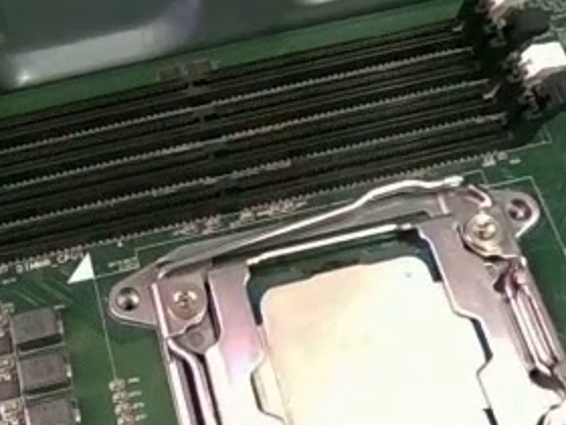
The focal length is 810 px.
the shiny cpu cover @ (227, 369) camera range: 17.2 centimeters
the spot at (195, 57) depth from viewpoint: 20.9 centimeters
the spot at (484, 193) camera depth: 19.7 centimeters
